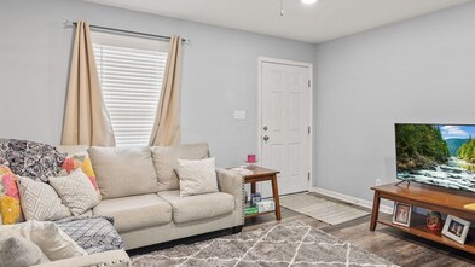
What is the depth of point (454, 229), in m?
3.049
